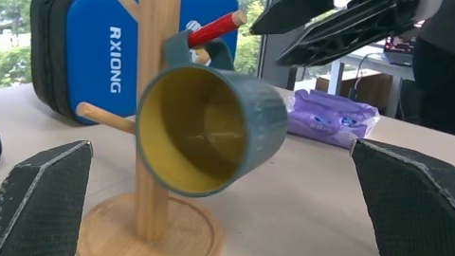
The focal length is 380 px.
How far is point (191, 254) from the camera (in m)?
0.294
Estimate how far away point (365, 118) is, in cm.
53.5
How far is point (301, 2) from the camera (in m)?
0.309
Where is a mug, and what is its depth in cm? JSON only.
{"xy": [210, 123], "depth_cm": 29.1}
